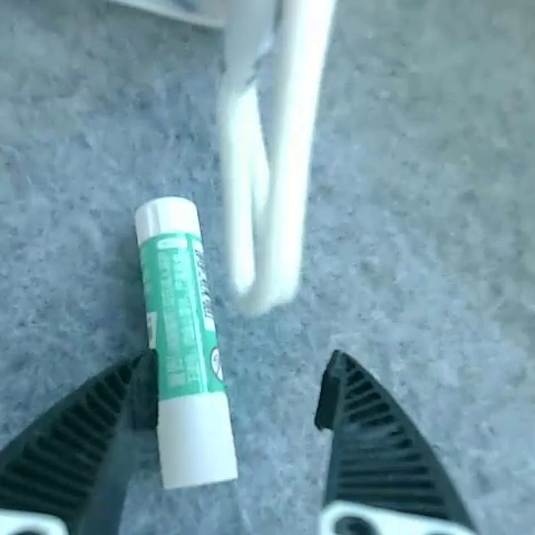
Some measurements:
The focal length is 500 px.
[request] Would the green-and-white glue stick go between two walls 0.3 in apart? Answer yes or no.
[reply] No.
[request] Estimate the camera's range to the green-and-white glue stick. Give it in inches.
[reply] Approximately 5.4 in.
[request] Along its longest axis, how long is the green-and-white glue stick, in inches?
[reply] Roughly 3.2 in.
